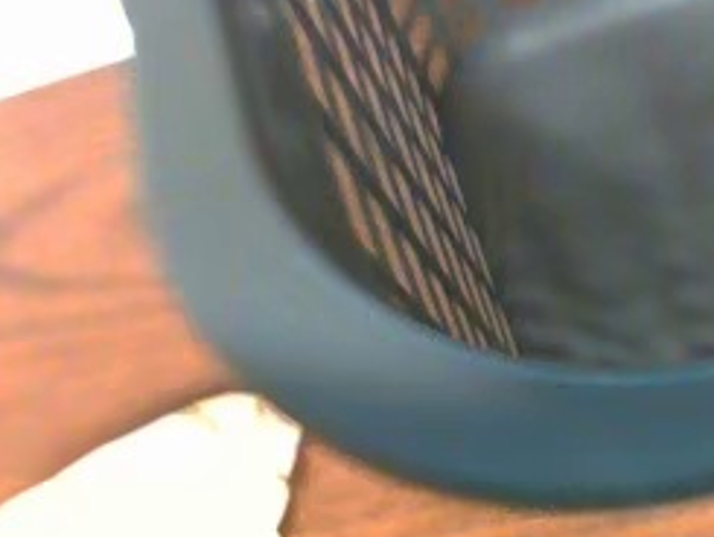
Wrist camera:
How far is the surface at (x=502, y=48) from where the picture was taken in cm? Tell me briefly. Approximately 43 cm.
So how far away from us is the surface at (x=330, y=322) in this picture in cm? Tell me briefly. It's 13 cm away.
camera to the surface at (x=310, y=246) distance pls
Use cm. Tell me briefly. About 14 cm.
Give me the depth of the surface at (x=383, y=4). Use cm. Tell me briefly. Around 36 cm.
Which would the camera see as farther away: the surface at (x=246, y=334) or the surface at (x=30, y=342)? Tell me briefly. The surface at (x=30, y=342) is more distant.
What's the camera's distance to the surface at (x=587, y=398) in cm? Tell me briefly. I'd estimate 12 cm.
